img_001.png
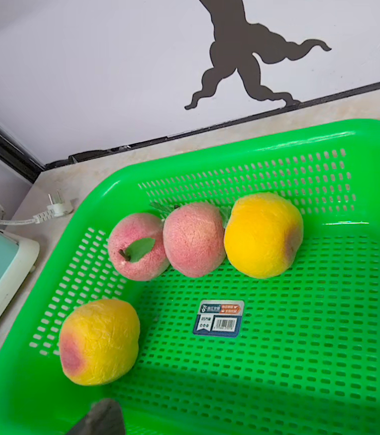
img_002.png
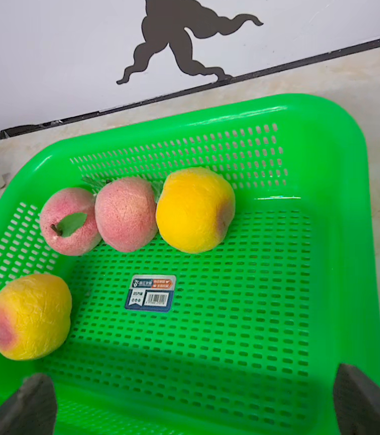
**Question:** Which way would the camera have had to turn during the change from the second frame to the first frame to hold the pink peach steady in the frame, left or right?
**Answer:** Right

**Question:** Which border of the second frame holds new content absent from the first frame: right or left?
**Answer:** Right

